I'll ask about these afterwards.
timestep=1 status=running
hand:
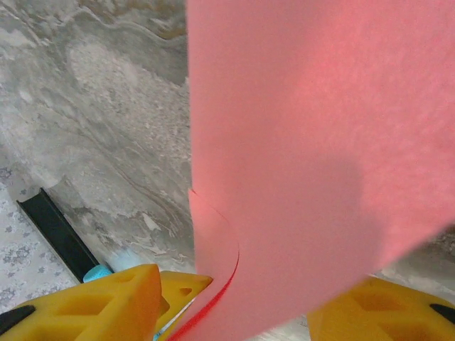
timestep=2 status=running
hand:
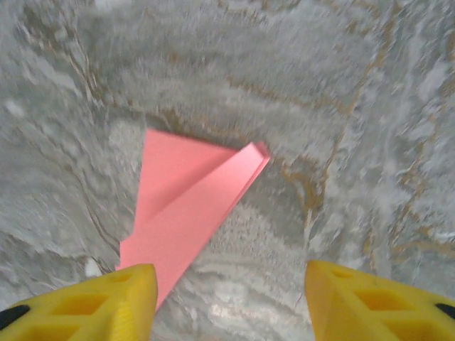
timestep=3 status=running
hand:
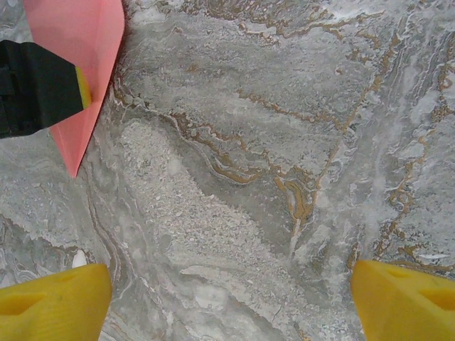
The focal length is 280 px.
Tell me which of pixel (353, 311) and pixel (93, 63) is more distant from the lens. pixel (93, 63)
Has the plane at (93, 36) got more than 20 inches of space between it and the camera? no
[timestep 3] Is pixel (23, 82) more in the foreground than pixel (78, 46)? yes
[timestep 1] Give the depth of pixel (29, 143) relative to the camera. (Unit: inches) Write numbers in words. fifteen inches
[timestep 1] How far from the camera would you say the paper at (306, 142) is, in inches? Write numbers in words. three inches
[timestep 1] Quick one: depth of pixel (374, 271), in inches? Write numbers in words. four inches
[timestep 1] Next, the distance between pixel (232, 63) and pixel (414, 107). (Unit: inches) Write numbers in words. two inches
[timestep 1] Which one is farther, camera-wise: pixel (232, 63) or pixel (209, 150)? pixel (209, 150)
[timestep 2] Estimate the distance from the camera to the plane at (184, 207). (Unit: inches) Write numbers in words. seven inches
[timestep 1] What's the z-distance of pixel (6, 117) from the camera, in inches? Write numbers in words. fifteen inches
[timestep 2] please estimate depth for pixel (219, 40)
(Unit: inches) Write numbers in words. seven inches
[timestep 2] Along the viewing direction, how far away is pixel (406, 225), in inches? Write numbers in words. five inches
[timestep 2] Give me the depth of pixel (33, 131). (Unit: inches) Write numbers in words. ten inches
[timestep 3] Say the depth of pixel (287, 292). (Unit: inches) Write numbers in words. six inches
